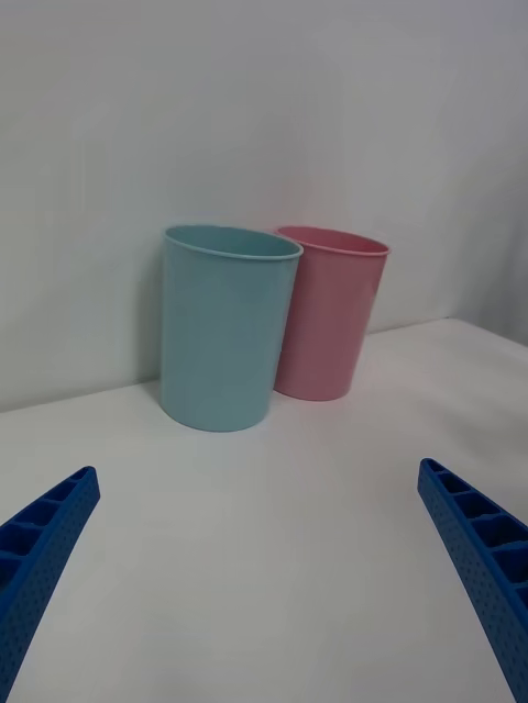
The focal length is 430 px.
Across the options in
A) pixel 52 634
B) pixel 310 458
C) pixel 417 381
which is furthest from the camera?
pixel 417 381

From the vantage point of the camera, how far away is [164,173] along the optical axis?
1.685 ft

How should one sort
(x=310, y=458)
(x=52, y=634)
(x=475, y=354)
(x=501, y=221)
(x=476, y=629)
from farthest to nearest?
(x=501, y=221) > (x=475, y=354) > (x=310, y=458) > (x=476, y=629) > (x=52, y=634)

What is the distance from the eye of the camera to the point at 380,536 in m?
0.407

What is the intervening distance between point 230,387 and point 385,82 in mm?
531

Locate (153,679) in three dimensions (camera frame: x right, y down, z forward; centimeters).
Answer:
(-7.0, 20.9, 27.4)

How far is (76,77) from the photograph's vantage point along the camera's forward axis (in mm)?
428

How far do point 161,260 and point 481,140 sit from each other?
0.708m

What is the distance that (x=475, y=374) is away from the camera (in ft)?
2.557

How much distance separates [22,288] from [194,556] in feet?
1.108

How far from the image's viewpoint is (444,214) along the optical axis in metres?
0.882

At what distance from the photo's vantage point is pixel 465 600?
1.184ft

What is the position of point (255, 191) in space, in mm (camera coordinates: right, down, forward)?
(-9, -226, 600)

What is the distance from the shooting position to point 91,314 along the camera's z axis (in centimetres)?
53.2

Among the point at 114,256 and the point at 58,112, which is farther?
the point at 114,256

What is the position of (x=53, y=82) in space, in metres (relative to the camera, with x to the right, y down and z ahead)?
(-0.205, -0.266, 0.419)

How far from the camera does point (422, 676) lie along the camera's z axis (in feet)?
0.987

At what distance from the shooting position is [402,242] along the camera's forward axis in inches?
33.02

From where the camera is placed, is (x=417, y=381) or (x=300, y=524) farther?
(x=417, y=381)

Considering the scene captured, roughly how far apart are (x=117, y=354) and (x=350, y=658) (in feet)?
1.405

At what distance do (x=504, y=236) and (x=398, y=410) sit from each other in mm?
678

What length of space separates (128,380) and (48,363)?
0.355ft

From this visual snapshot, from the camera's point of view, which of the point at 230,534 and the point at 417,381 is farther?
the point at 417,381
